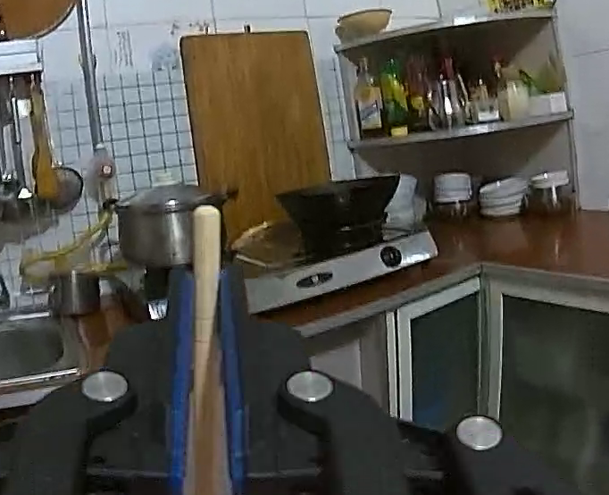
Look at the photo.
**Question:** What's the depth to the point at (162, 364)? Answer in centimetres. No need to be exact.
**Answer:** Its depth is about 9 cm.

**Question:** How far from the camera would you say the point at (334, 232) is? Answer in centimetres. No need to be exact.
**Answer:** 136 cm or so.

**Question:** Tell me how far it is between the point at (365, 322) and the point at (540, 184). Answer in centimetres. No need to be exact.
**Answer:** Just about 82 cm.

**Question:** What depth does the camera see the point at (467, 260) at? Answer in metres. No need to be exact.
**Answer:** I'd say 1.37 m.

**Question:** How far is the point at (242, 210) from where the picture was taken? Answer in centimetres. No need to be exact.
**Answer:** 160 cm.

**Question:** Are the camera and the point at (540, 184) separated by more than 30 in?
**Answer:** yes

